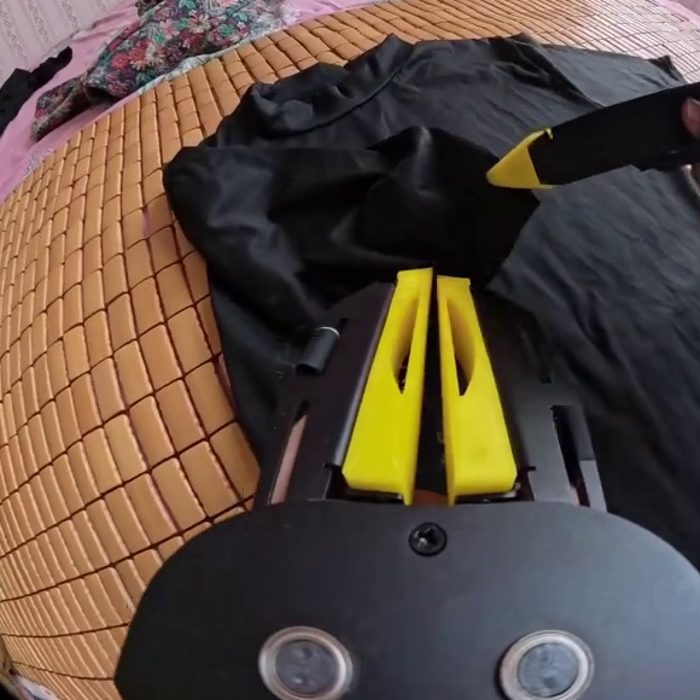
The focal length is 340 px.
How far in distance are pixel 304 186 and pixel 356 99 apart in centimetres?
13.0

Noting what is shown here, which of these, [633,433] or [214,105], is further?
[214,105]

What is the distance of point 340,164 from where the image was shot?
21.6cm

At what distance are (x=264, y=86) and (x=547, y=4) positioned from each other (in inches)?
21.85

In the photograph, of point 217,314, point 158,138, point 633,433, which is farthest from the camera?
point 158,138

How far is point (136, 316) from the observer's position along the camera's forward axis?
24.0 cm

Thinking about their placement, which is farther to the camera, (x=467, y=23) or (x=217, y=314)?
(x=467, y=23)

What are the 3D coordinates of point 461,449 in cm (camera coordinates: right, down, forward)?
(2.3, 2.2, 7.0)

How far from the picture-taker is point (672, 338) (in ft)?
0.531

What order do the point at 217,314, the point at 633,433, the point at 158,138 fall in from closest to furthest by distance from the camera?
1. the point at 633,433
2. the point at 217,314
3. the point at 158,138

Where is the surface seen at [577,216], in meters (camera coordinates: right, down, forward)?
(0.170, -0.097, 0.202)

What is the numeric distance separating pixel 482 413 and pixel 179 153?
1.044 ft

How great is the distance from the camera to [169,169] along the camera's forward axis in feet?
0.841

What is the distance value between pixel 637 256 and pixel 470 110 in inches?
8.00

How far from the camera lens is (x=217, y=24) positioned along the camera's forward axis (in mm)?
347

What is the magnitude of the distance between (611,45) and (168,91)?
2.205 feet

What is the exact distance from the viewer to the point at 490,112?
0.797 ft

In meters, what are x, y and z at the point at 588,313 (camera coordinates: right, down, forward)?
(0.154, -0.018, 0.184)

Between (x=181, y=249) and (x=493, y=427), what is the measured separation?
262 mm

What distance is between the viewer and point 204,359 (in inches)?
8.75

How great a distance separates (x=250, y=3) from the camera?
362 mm

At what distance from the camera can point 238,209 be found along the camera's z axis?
0.231m
